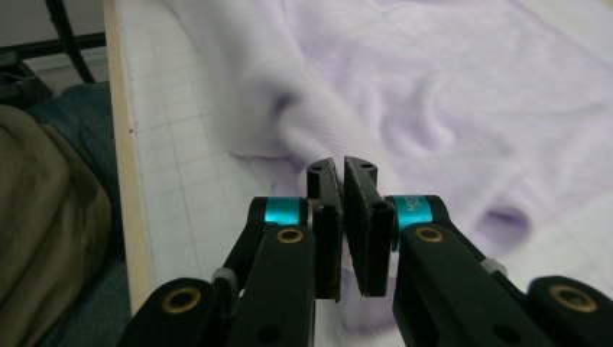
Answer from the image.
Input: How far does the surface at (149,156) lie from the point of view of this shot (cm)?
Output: 21.2
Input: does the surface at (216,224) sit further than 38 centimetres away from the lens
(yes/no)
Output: no
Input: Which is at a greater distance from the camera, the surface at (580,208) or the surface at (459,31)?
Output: surface at (459,31)
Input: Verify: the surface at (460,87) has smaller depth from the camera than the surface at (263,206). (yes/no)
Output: no
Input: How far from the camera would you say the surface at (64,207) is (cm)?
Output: 26.6
